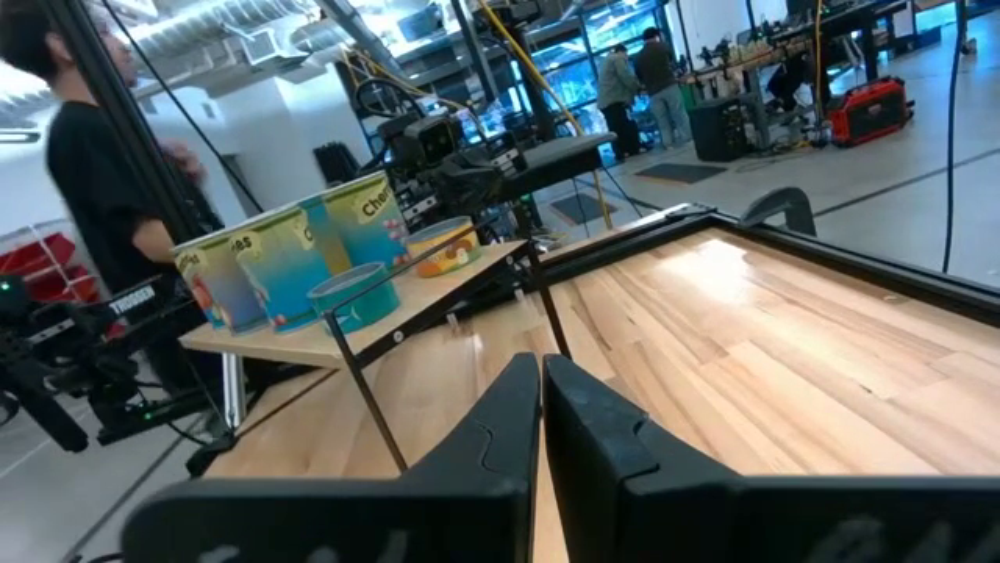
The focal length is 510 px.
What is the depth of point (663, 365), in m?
0.464
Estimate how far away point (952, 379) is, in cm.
33.2
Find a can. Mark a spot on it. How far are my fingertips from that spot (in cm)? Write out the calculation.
Where the fingertips would meet: at (544, 371), depth ≈ 10.9 cm
Can: at (363, 208), depth ≈ 47.4 cm
Forward = object depth - fingertip depth = 47.4 - 10.9 = 36.5 cm
Right of the fingertips ≈ -13.4 cm
Down from the fingertips ≈ -9.0 cm
Distance = sqrt(forward^2 + right^2 + down^2) = sqrt(36.5^2 + (-13.4)^2 + (-9.0)^2) = 39.9 cm
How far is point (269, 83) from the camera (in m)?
5.285
